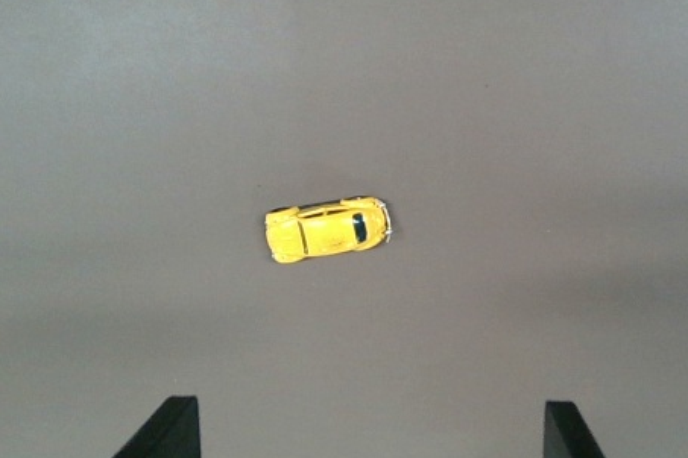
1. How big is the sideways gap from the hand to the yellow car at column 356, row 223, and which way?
36 mm left.
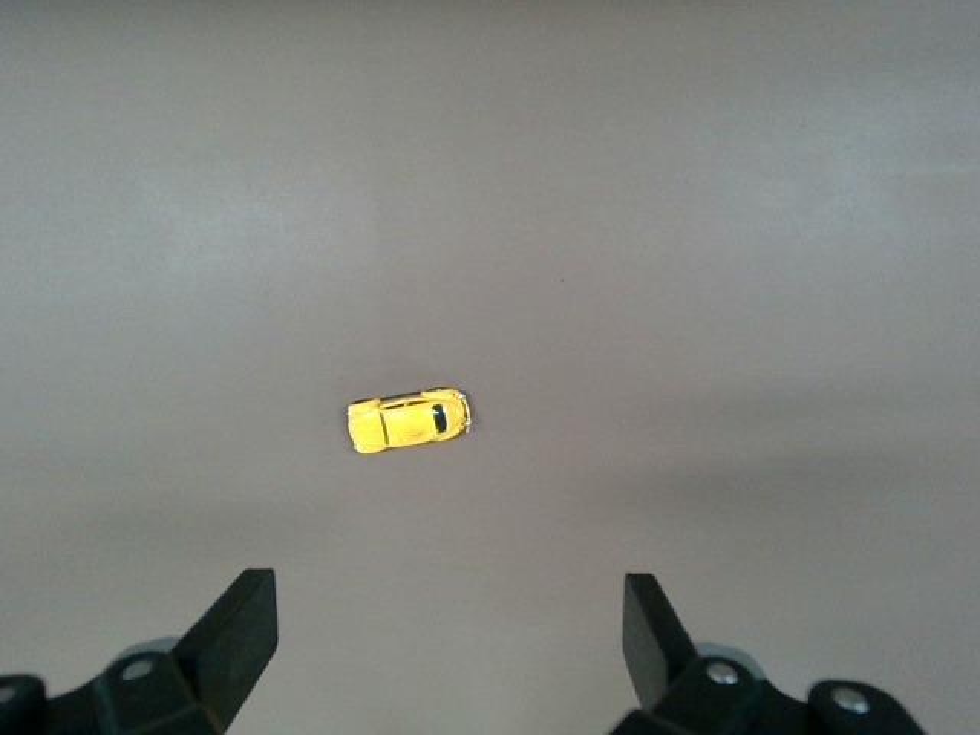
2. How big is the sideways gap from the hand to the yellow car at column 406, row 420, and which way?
62 mm left.
